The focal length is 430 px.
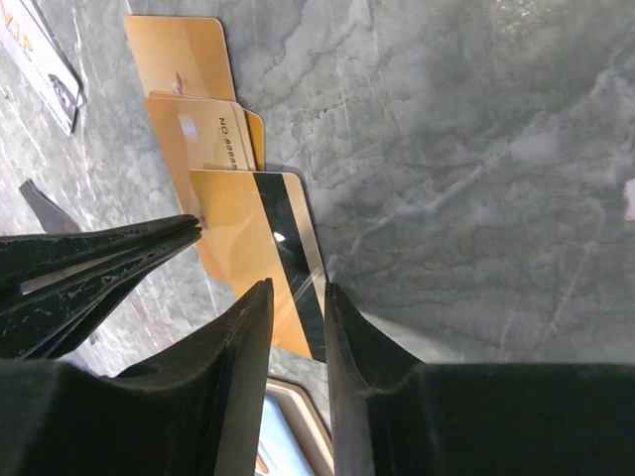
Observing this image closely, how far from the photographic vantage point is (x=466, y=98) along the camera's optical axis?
87 millimetres

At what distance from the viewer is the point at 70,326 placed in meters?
0.165

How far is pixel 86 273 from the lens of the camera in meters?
0.145

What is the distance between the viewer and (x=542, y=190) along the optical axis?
3.42 inches

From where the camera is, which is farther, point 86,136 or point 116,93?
point 86,136

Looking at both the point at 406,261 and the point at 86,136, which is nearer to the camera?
the point at 406,261

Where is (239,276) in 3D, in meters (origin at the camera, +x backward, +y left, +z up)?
(-0.186, 0.034, -0.016)

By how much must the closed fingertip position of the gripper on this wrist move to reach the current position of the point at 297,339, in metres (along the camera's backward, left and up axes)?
(-0.034, 0.002, -0.025)

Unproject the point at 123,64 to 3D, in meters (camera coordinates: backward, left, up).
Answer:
(-0.168, 0.077, 0.068)

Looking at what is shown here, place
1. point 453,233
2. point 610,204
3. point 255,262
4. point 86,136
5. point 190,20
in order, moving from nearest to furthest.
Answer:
point 610,204 < point 453,233 < point 190,20 < point 255,262 < point 86,136

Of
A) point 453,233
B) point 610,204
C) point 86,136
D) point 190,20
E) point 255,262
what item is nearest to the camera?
point 610,204

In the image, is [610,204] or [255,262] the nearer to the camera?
[610,204]

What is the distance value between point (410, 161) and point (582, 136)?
0.121 feet

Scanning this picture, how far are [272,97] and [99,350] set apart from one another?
22.48 inches

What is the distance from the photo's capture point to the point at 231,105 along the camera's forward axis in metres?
0.134

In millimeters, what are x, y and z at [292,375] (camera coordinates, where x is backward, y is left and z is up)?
(-211, 13, -67)

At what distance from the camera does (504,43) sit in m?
0.078

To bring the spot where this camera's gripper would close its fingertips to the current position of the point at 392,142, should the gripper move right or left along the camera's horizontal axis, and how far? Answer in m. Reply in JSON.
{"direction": "right", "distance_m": 0.025}

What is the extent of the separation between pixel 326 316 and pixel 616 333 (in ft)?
0.222

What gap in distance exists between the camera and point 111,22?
0.519 ft

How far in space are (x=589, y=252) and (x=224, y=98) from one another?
10.8cm

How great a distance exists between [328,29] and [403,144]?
0.032m

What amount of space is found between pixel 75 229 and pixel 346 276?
27.9cm

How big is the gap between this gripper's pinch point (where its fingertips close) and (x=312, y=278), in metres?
0.007

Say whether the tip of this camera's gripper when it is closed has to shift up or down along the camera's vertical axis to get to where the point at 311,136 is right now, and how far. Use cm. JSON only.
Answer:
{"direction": "up", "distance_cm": 4.7}

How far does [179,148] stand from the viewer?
0.166 meters

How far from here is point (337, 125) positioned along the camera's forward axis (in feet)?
0.370
